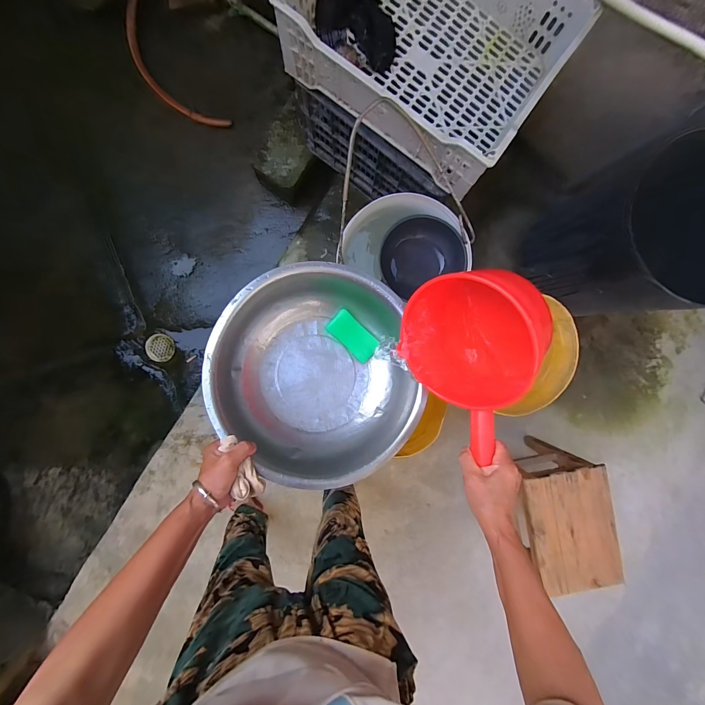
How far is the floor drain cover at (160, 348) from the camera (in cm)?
124.5
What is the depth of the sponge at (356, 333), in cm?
61.3
